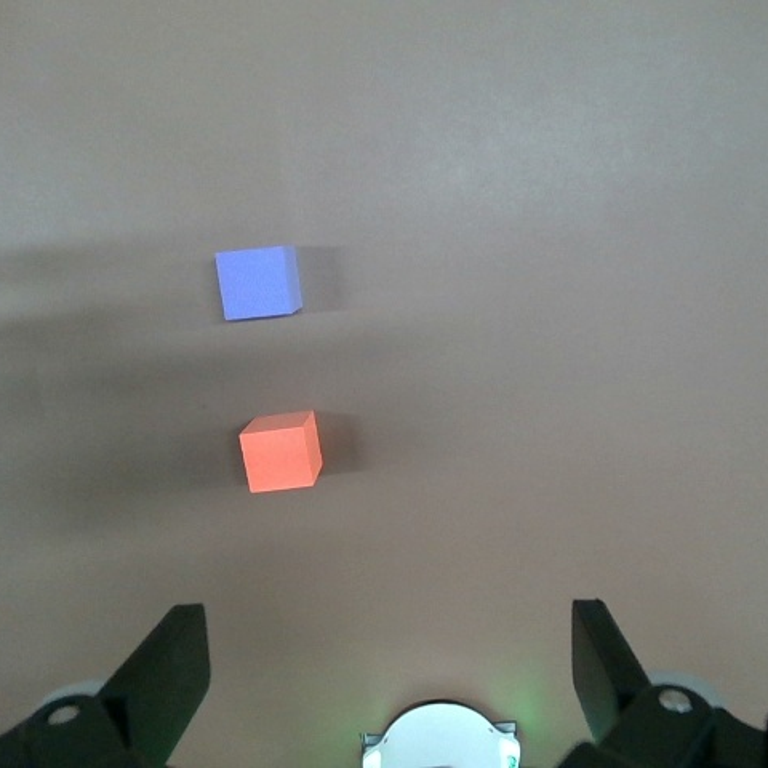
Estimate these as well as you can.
Question: Would you mind estimating how wide the blue block seen at (258, 279) is? Reply in plain English.
Answer: Best guess: 2.7 in.

